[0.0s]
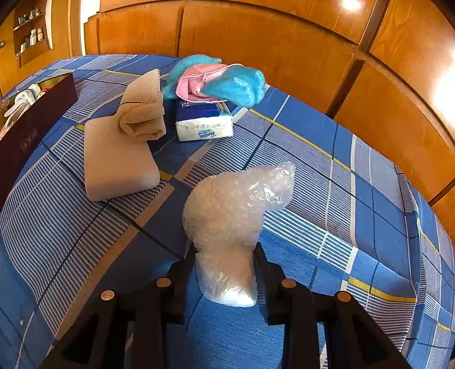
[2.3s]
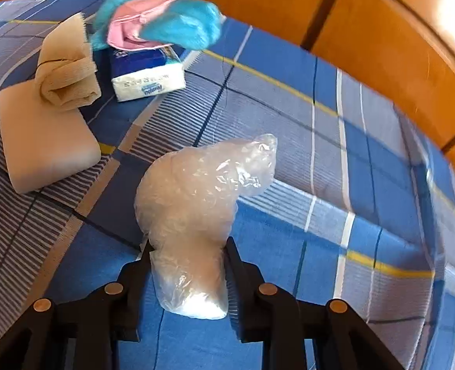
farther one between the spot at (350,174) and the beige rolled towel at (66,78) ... The spot at (350,174).
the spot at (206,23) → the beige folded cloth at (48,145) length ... 11.9 centimeters.
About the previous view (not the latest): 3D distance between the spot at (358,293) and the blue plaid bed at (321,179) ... 12.8 centimeters.
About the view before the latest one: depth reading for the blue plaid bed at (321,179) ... 19.2 centimeters.
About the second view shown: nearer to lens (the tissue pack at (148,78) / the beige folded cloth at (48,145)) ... The beige folded cloth.
